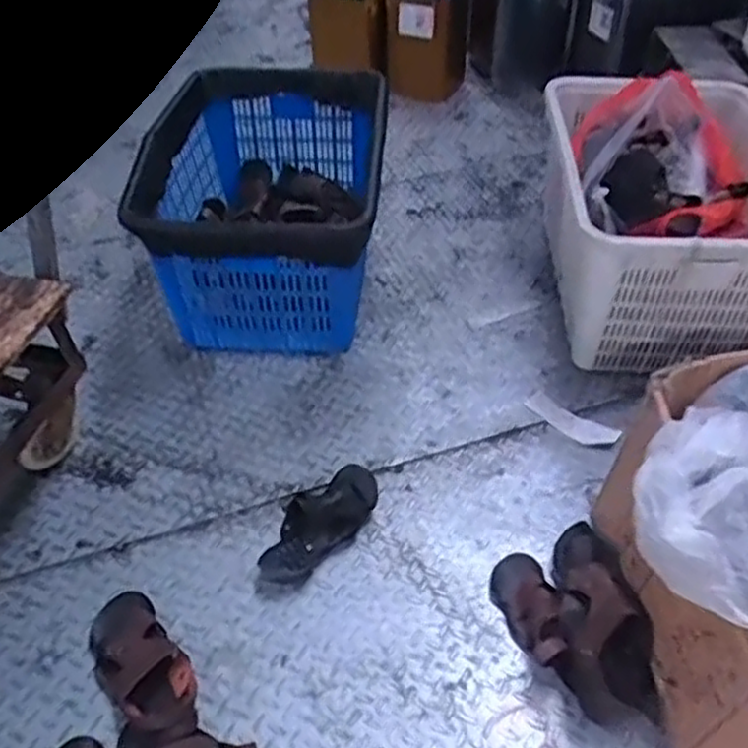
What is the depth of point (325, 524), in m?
1.31
